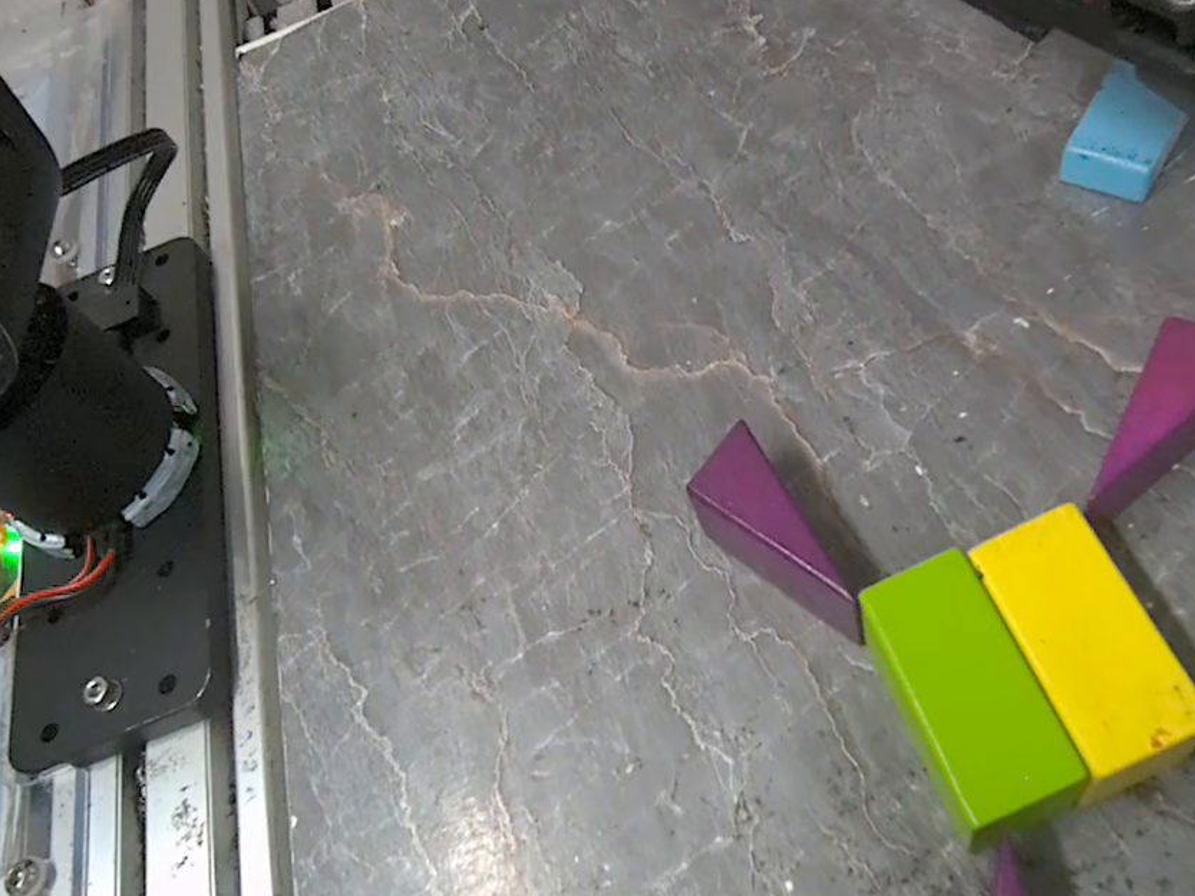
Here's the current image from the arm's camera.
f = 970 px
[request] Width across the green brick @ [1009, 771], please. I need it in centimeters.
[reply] That'd be about 3.1 centimeters.
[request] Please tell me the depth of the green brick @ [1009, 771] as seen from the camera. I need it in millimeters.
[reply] Around 219 millimeters.
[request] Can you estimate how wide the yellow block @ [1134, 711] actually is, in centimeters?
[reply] 3.0 centimeters, roughly.
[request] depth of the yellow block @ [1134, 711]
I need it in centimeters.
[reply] The camera is 22.0 centimeters from the yellow block @ [1134, 711].
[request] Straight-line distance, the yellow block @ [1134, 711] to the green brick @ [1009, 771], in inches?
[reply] Close to 1.2 inches.
